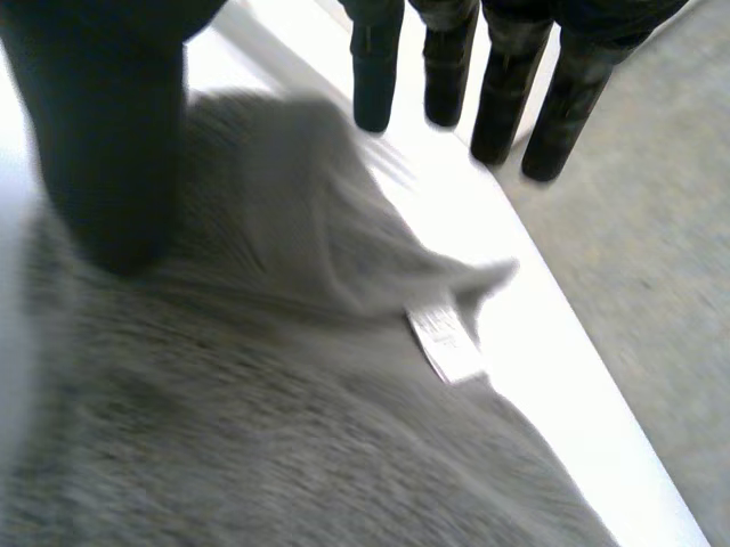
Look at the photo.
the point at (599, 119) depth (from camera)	29 inches
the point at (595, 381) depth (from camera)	21 inches
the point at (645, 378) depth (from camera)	23 inches
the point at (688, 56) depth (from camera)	27 inches
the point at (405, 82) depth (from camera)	28 inches
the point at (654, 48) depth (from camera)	29 inches
